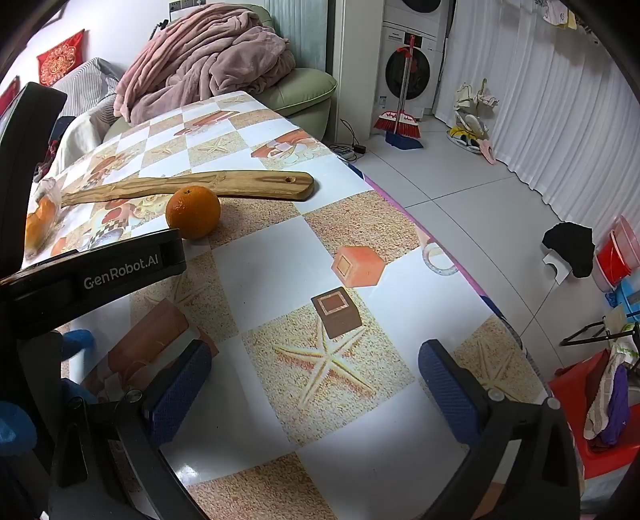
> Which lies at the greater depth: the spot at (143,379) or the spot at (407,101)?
The spot at (407,101)
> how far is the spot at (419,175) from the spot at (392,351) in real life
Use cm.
117.2 cm
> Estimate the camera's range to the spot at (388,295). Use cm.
13.4 cm
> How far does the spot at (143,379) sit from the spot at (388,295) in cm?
14.7 cm
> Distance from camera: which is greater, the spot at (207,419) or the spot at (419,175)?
The spot at (419,175)
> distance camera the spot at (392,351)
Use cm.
11.6 cm
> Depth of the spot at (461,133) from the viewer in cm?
125.6 cm
